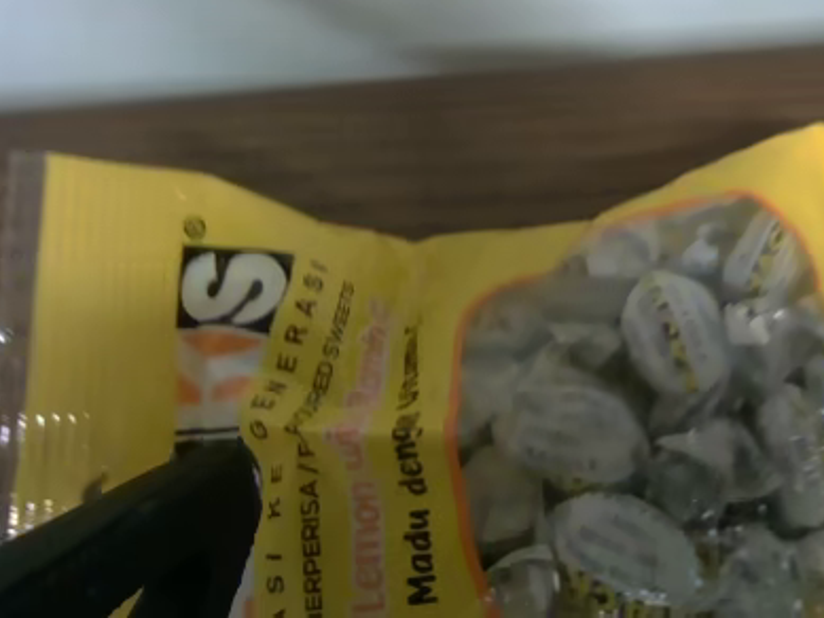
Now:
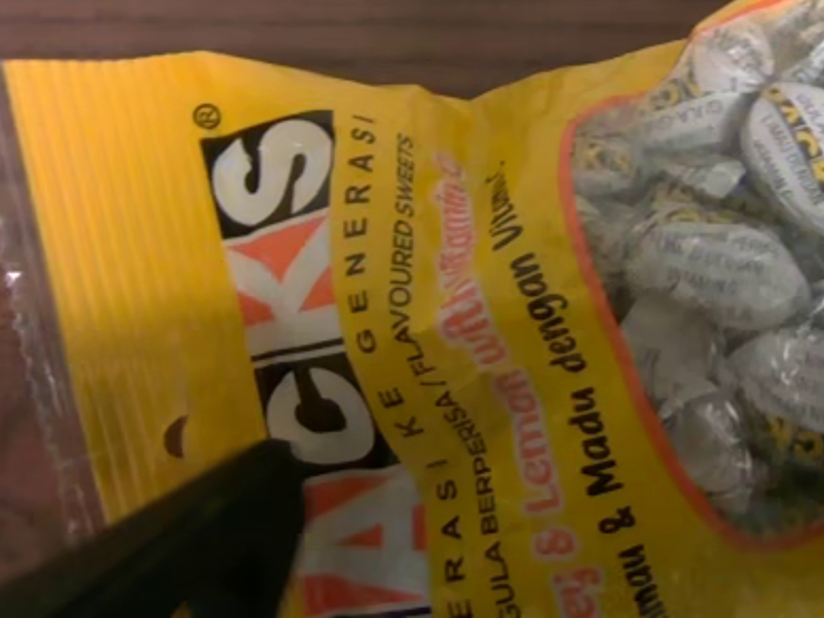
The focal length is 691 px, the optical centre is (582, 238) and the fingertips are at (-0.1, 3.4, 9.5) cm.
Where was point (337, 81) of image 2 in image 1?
[309, 222]
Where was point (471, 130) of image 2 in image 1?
[406, 277]
